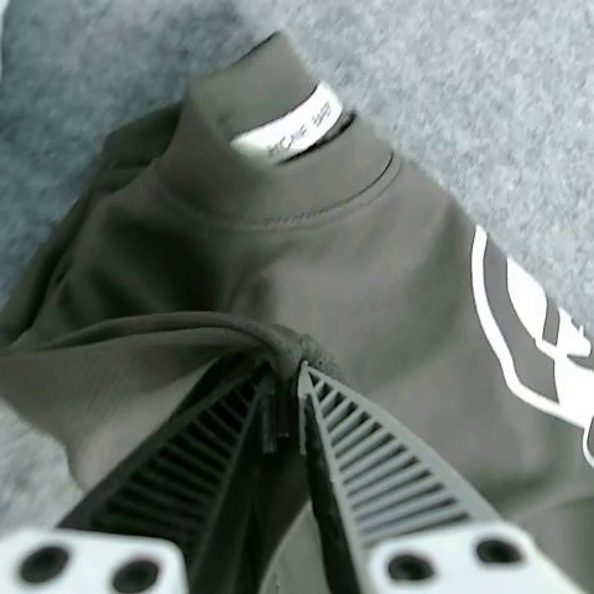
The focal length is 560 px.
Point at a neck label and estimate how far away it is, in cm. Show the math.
Location: (285, 123)
Edges: (283, 116), (304, 151)
Span in the image = √((304 - 283)² + (151 - 116)²) = 41 px
True span ≈ 1.1 cm
Distance = focal length · true span / span in the image = 560 · 1.1 / 41 = 15.0 cm
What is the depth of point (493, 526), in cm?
7.8
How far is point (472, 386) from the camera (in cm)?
19.4
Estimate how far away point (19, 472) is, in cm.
15.1
